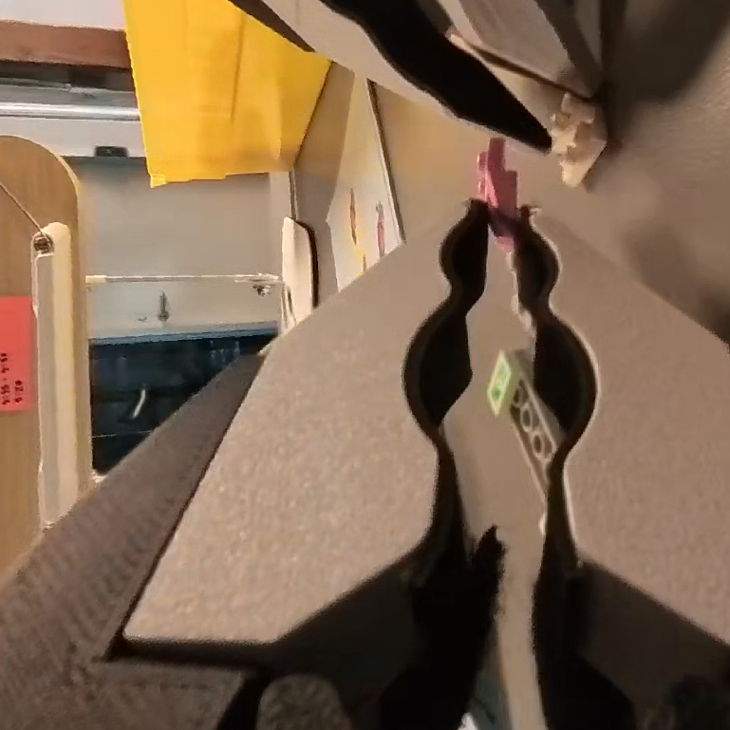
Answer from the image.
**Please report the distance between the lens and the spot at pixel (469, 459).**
Approximately 9.5 inches.

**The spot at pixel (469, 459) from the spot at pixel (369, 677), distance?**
Approximately 6.7 inches.

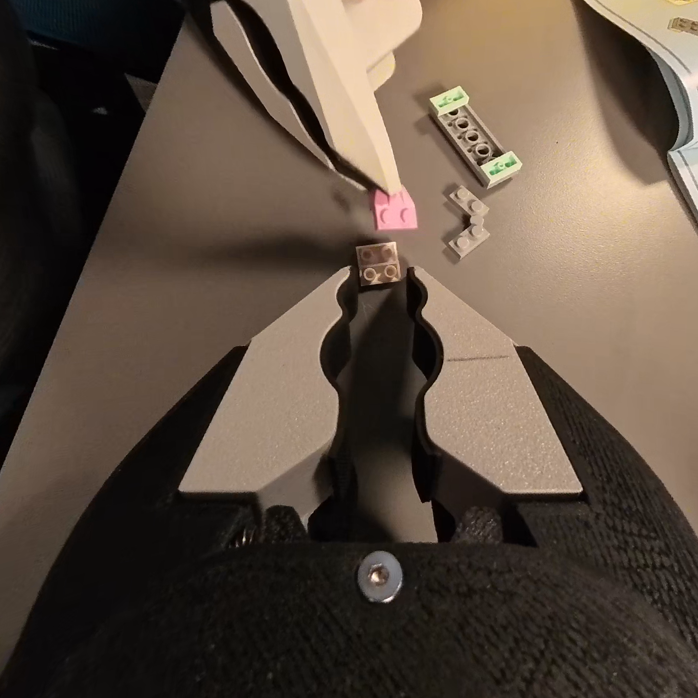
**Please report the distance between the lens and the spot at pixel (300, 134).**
Approximately 5.6 inches.

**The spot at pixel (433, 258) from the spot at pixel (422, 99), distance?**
Approximately 3.2 inches.

